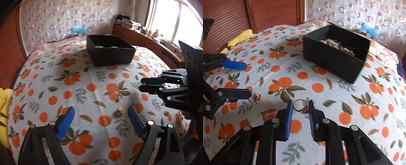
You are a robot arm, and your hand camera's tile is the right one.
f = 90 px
the box located at column 333, row 62 range from camera = 16.4 cm.
distance from camera to point column 305, row 6 = 168.3 cm.
distance from camera to point column 321, row 123 = 7.7 cm.
range offset point column 366, row 17 behind point column 232, row 27 = 66.5 cm.
